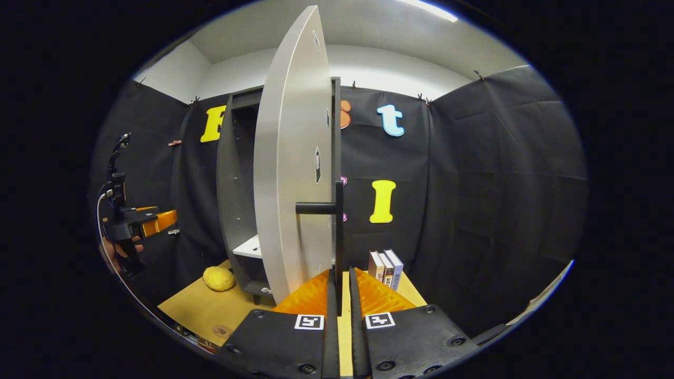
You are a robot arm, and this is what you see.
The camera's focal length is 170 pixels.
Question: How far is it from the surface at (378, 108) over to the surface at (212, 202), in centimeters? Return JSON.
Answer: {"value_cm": 123.7}

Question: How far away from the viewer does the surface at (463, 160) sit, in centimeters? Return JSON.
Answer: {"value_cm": 77.3}

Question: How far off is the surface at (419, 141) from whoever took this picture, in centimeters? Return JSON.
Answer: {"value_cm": 108.5}

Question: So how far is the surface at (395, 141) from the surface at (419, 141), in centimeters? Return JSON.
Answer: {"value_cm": 20.5}

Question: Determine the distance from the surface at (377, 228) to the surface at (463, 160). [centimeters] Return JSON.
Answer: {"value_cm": 72.9}

